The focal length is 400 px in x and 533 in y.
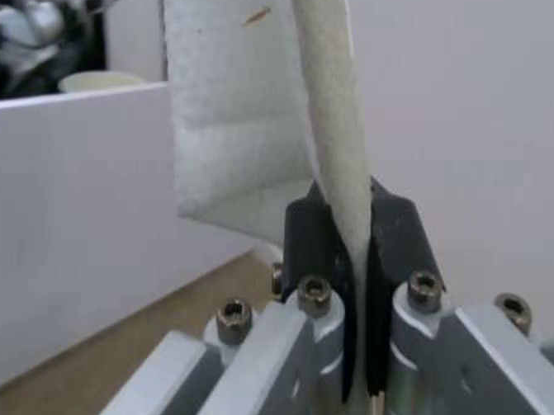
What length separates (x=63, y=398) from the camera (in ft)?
2.639

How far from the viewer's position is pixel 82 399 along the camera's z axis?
0.806m

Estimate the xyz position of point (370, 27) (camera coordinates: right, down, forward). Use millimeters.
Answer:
(216, -312, 904)

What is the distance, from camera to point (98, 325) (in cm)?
89.9

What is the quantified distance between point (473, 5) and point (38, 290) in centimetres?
91.9

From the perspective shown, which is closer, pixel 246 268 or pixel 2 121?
pixel 2 121

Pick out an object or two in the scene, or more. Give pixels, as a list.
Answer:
- slipper (321, 77)

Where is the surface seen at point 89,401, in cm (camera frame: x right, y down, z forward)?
(-35.9, 28.0, 80.4)

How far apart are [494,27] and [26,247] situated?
0.908 metres

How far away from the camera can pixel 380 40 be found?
0.893 meters

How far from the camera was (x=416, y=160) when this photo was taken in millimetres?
892

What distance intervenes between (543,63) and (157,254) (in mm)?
850

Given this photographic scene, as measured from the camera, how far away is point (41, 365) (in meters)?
0.832

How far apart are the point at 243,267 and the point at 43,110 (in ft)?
1.957

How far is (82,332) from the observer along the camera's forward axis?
877 millimetres

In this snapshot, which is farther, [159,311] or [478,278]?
[159,311]

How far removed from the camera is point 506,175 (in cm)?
75.7

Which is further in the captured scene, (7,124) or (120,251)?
(120,251)
